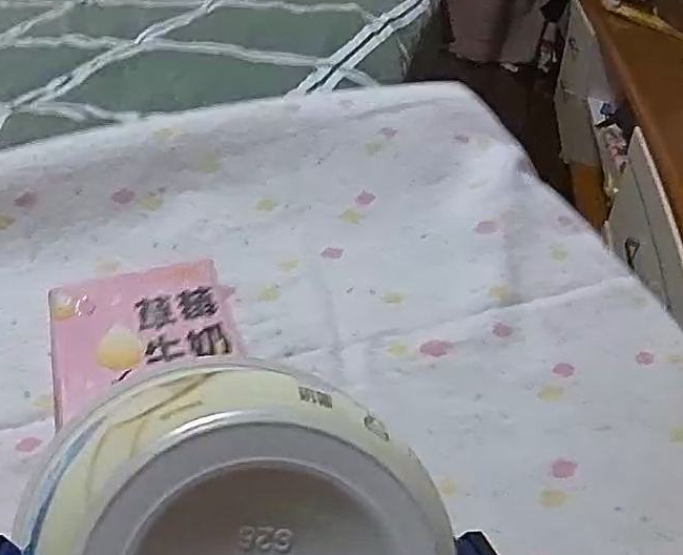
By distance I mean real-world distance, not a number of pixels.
The direct distance between pixel column 17, row 4 and pixel column 602, row 293 works out to 150.4 cm.
The estimated distance from pixel column 83, row 276 to pixel column 535, row 101 is 251.9 cm.
Taking pixel column 17, row 4 as the reference, pixel column 535, row 101 is farther away by 117.3 cm.
The segment joining pixel column 547, row 239 and pixel column 96, row 76 has a length of 78.5 cm.
For pixel column 96, row 76 versus pixel column 83, row 276, the deeper object is pixel column 96, row 76.
Of pixel column 602, row 293 and pixel column 634, row 237, the more distant from the viewpoint is pixel column 634, row 237.
